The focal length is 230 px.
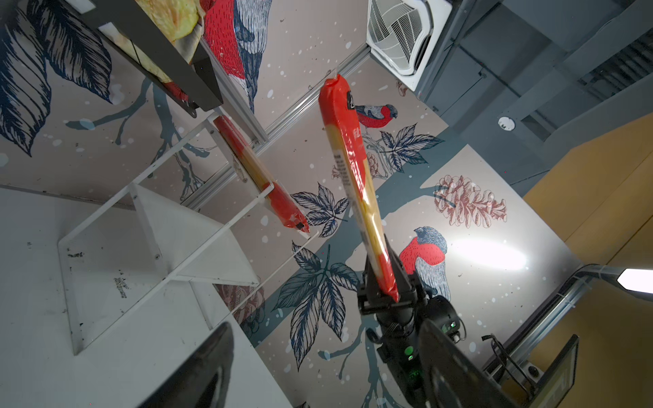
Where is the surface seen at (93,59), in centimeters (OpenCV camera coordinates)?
(-40.5, -22.7, 40.0)

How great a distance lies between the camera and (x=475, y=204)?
2.508 ft

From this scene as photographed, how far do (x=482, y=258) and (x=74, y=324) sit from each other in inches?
38.27

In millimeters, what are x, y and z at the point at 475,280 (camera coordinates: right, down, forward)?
(482, 244, 733)

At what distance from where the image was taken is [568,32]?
1453mm

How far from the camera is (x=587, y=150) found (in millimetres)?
1369

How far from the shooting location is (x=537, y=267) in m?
0.73

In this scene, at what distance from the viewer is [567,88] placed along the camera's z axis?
1.59 m

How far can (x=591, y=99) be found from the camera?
1554 millimetres

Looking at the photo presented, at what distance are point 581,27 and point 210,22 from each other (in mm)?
2113

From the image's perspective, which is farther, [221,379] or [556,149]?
[556,149]

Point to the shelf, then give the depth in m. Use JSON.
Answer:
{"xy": [159, 230], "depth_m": 0.391}

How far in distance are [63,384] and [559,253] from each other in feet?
3.83

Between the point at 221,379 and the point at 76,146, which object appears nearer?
the point at 221,379

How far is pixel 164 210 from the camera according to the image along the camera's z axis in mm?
445

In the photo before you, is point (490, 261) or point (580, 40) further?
point (580, 40)

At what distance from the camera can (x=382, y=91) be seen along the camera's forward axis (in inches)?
34.07

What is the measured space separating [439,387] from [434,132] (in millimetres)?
857
